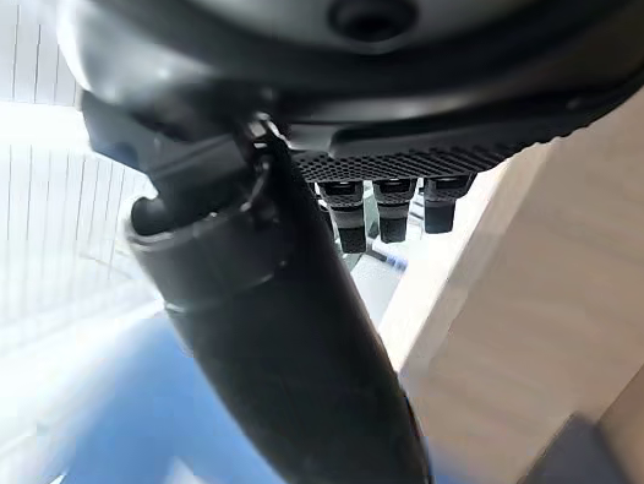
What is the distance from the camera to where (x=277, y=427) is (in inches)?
2.67

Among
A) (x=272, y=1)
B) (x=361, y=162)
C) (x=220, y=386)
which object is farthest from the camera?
(x=361, y=162)

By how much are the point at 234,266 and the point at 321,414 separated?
0.110 feet

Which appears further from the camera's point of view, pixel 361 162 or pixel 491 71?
pixel 361 162

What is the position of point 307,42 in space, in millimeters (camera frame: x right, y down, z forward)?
(-2, -25, 49)

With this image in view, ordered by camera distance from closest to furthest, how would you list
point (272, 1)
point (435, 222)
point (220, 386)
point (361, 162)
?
point (272, 1)
point (220, 386)
point (361, 162)
point (435, 222)

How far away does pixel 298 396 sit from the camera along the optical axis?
66mm

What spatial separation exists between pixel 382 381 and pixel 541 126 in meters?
0.05

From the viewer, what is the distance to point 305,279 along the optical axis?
0.06 metres

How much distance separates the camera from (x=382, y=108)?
0.182 ft

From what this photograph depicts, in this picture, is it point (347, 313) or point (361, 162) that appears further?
point (361, 162)

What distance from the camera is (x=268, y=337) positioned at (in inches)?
2.48

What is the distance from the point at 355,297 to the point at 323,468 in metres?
0.04

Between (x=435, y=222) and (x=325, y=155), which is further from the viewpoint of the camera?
(x=435, y=222)

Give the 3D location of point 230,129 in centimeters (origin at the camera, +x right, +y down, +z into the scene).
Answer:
(-1.3, -1.7, 5.7)

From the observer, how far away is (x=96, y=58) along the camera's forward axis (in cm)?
5.2

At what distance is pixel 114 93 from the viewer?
5.5 cm

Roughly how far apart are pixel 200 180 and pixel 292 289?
0.86 inches

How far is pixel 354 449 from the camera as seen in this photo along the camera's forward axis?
0.236 feet

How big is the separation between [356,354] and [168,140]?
47 mm

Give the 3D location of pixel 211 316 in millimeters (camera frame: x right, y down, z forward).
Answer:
(-18, 12, 62)

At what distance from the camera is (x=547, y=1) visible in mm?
44

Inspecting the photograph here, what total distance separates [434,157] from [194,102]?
0.05 metres
